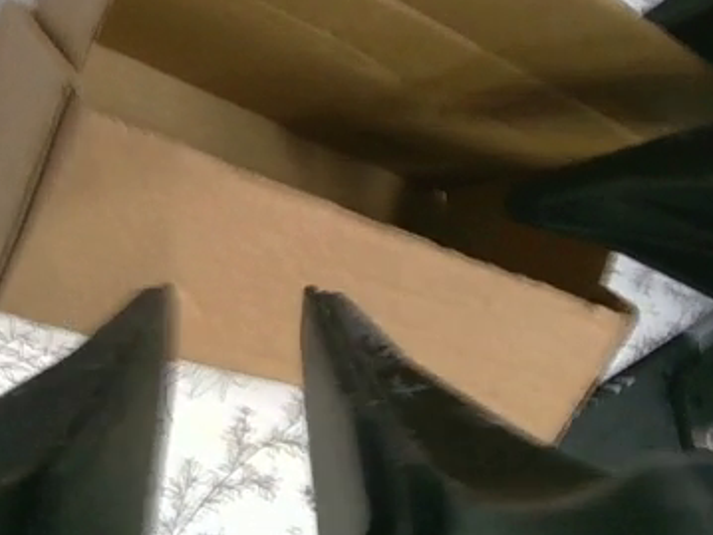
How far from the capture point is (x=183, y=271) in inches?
7.24

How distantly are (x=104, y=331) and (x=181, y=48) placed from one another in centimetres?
14.8

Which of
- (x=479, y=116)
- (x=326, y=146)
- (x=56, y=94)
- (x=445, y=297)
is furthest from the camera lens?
(x=326, y=146)

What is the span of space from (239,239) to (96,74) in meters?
0.100

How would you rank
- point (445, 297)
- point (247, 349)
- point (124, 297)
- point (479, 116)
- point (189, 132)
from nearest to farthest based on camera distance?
point (124, 297)
point (247, 349)
point (445, 297)
point (479, 116)
point (189, 132)

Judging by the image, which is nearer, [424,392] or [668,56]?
[424,392]

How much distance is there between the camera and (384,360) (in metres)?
0.108

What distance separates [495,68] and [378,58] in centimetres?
3.0

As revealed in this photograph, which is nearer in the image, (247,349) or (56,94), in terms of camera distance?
(56,94)

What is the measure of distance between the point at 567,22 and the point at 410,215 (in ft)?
0.501

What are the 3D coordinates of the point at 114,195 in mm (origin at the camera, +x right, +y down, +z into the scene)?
(-49, -14, 168)

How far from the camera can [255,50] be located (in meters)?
0.232

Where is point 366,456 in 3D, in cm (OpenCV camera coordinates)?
(0.1, 1.7, 8.1)

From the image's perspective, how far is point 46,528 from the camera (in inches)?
2.25

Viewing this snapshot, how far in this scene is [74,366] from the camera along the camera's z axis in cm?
9.9

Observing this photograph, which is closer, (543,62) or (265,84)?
(543,62)

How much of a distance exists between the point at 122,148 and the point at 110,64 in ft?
0.337

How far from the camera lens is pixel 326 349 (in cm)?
11.1

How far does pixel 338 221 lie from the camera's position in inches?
7.71

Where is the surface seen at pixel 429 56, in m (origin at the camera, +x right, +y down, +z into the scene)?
(0.018, -0.053, 0.215)

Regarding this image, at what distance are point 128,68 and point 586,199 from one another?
0.140 m

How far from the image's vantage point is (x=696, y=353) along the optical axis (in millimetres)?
458

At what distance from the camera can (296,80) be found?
24.8 cm
